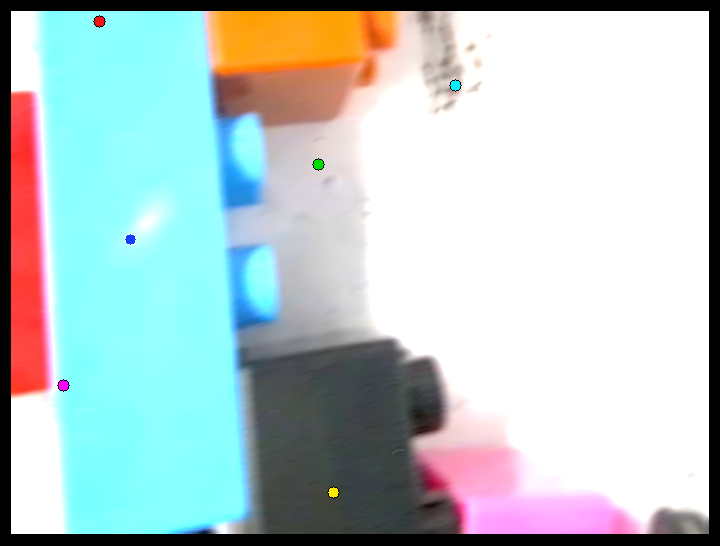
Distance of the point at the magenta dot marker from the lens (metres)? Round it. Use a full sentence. From where the picture was taken, the point at the magenta dot marker is about 0.08 m away.
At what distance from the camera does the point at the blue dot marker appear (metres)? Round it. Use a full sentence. In this image, the depth of the point at the blue dot marker is roughly 0.08 m.
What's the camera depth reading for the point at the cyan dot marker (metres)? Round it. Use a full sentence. In this image, the depth of the point at the cyan dot marker is roughly 0.12 m.
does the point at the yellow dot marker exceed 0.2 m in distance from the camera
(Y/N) N
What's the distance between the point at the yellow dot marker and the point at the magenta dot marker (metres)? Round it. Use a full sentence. Measured point to point, the point at the yellow dot marker and the point at the magenta dot marker are 0.03 m apart.
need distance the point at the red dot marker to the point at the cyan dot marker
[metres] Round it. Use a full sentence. Measured in 3D, the distance from the point at the red dot marker to the point at the cyan dot marker is 0.06 m.
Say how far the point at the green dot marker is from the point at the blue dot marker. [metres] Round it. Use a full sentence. Measured in 3D, the distance from the point at the green dot marker to the point at the blue dot marker is 0.04 m.
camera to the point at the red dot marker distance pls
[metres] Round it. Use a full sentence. The scene depth at the point at the red dot marker is 0.08 m.
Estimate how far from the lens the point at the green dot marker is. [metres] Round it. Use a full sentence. The point at the green dot marker appears at a camera distance of 0.12 m.
